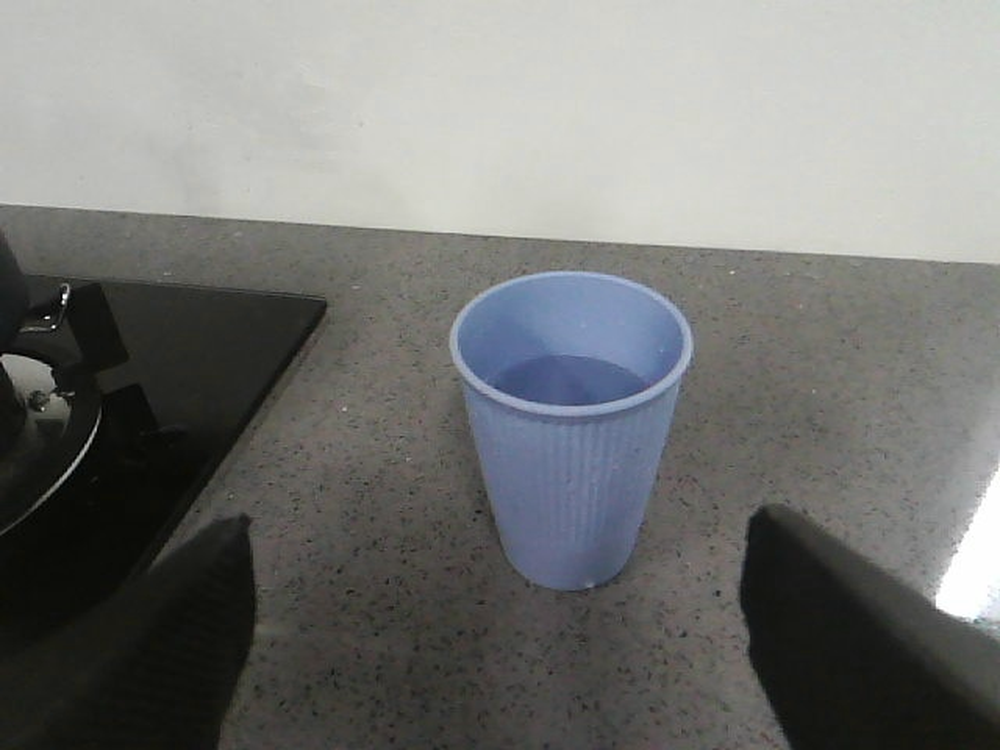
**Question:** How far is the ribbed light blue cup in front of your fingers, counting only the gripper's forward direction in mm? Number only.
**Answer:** 119

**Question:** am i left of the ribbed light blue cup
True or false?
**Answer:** True

